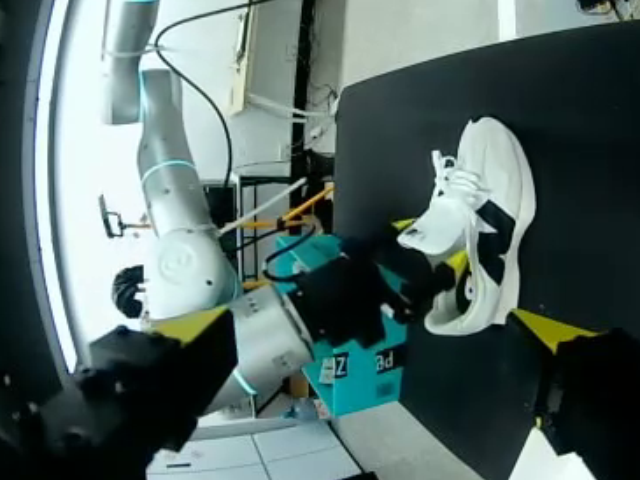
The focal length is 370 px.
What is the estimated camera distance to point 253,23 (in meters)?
2.507

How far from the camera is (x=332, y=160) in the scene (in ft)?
8.829

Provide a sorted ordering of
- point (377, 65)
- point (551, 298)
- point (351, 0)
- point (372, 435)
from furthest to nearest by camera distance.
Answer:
point (372, 435) > point (351, 0) > point (377, 65) > point (551, 298)

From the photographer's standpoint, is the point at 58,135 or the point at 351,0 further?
the point at 58,135

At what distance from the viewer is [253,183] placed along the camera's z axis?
123.76 inches

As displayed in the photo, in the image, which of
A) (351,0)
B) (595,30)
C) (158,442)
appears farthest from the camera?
(351,0)

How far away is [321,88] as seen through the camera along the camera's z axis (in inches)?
119.86

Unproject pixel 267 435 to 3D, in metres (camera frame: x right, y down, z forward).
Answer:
(-0.567, 1.947, 3.271)

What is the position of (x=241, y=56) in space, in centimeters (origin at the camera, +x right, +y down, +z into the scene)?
(-69.3, -147.9, 273.7)

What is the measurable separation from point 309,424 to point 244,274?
1.715m

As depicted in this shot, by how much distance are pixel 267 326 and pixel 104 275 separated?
3.461m

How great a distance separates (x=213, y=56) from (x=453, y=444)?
3.369m

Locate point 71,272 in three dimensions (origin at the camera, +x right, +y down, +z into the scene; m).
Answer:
(-2.436, 0.416, 3.005)

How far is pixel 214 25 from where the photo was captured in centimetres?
289.3

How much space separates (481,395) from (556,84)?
47.3cm

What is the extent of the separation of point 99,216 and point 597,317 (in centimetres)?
354.9

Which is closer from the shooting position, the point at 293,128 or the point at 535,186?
the point at 535,186

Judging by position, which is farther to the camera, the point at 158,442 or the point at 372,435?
the point at 372,435

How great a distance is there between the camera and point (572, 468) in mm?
218

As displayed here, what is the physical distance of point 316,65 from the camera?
314.0cm

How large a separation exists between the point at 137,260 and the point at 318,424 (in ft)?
7.775

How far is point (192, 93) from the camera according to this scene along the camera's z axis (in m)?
2.995

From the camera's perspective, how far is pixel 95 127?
9.048 feet
